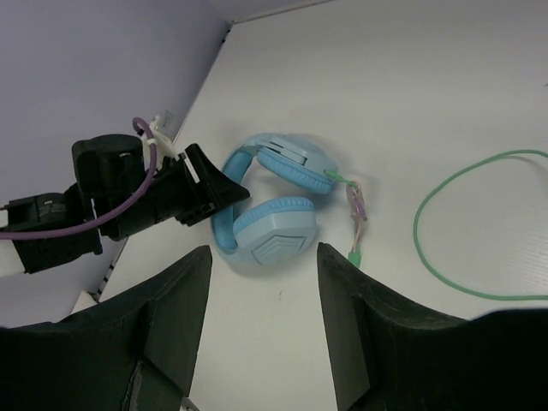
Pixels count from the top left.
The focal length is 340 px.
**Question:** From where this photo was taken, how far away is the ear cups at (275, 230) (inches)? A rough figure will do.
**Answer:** That's 15 inches.

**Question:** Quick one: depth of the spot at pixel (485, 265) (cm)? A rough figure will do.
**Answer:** I'd say 32 centimetres.

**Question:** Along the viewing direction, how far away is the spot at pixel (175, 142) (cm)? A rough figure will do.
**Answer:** 76 centimetres or so.

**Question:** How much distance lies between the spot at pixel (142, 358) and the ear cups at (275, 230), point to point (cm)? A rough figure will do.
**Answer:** Somewhere around 30 centimetres.

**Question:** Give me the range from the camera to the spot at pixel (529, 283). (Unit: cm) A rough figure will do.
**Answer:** 29 centimetres.

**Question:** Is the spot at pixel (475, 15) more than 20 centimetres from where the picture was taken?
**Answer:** Yes.

